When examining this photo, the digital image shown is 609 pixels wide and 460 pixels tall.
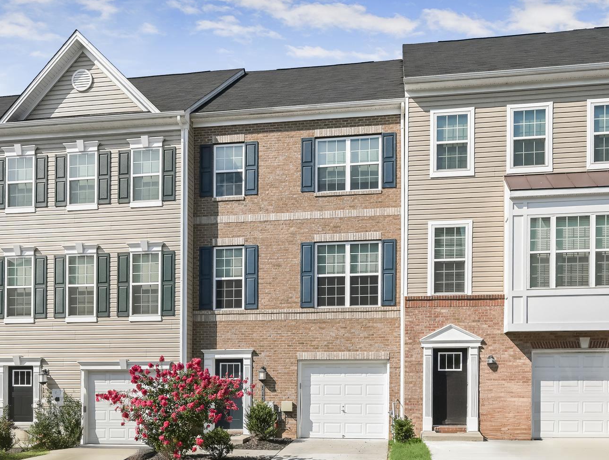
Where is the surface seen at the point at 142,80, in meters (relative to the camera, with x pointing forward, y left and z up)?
(26.26, 5.52, 5.10)

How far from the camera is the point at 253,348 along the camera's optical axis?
69.4ft

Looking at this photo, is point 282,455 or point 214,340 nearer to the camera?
point 282,455

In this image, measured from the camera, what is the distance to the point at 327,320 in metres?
20.8

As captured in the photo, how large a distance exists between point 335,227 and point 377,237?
118cm

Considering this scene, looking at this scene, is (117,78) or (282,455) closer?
(282,455)

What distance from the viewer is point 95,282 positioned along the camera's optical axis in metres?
21.9

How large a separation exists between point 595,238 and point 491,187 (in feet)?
9.20

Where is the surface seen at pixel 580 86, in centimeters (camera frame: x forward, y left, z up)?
(1934, -693, 360)

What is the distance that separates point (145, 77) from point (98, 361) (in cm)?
1019

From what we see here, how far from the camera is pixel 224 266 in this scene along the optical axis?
855 inches

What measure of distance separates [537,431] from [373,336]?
15.4 ft

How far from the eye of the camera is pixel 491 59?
70.0ft

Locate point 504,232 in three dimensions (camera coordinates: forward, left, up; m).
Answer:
(19.38, -5.03, -0.05)

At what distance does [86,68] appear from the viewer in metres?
22.5

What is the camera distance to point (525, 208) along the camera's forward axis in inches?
742

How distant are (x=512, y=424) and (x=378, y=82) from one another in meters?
10.1

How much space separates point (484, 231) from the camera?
1965cm

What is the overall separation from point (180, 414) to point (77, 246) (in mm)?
7981

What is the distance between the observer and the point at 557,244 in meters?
18.7

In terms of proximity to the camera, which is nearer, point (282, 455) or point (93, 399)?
point (282, 455)
